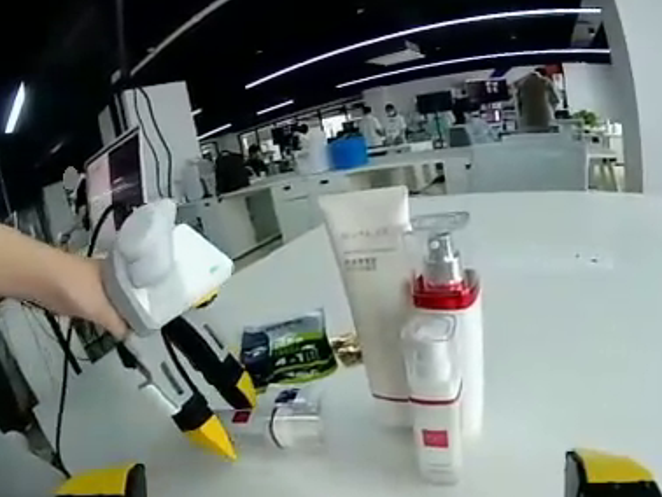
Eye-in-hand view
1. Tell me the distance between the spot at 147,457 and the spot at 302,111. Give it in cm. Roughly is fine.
580 centimetres
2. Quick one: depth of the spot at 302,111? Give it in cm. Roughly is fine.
Somewhere near 557 centimetres.
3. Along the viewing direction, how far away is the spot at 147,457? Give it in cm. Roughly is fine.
Estimated at 28 centimetres.
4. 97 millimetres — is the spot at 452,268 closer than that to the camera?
No
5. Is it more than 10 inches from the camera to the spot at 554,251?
Yes
